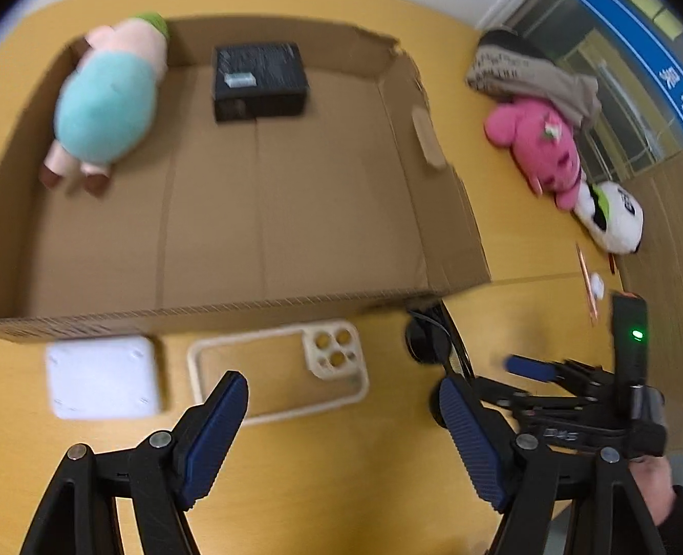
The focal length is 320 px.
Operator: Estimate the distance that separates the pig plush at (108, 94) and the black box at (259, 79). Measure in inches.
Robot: About 6.0 inches, straight-line.
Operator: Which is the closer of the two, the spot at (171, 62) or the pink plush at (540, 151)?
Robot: The spot at (171, 62) is closest.
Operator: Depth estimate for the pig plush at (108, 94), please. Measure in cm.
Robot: 16.0 centimetres, roughly.
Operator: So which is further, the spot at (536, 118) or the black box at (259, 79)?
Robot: The spot at (536, 118) is the more distant one.
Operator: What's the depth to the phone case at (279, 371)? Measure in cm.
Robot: About 24.2 centimetres.
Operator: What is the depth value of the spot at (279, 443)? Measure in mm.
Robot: Maybe 226 millimetres.
